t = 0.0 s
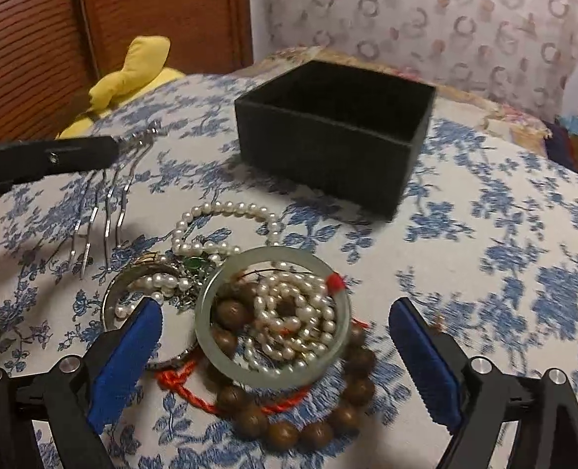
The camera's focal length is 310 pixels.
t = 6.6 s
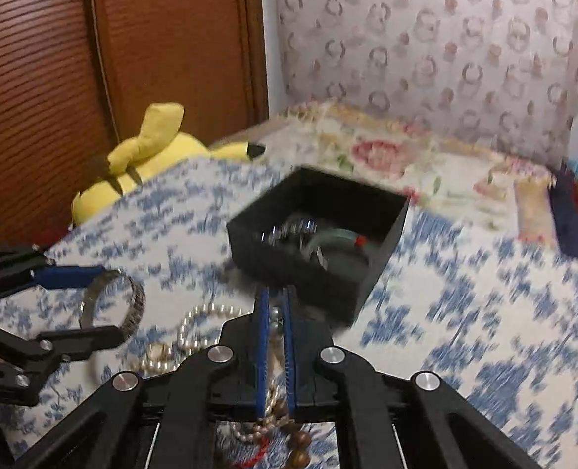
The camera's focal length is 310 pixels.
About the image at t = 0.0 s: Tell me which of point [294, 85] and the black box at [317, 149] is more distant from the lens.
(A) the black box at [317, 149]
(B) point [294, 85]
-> B
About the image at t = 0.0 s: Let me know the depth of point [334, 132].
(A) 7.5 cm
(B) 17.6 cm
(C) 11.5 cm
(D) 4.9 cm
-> B
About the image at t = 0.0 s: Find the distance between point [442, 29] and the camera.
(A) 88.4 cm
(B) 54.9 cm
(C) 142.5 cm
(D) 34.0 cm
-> C
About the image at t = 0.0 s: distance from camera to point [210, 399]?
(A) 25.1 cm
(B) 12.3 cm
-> B
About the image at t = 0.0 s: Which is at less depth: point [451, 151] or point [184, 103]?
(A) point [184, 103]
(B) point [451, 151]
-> B
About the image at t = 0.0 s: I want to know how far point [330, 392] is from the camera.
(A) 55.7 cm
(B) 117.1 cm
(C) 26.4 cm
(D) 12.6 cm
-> D
